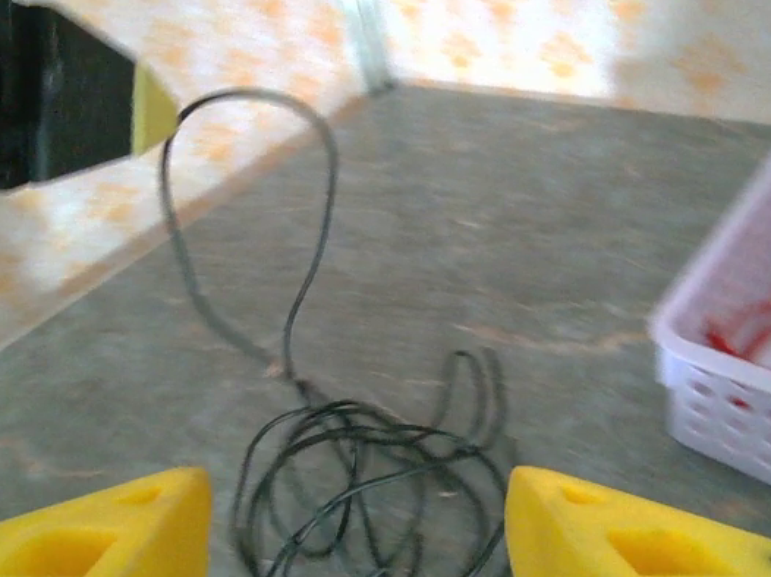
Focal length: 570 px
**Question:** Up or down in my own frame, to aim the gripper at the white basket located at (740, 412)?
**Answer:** Down

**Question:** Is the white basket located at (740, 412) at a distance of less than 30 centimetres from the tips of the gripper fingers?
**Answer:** Yes

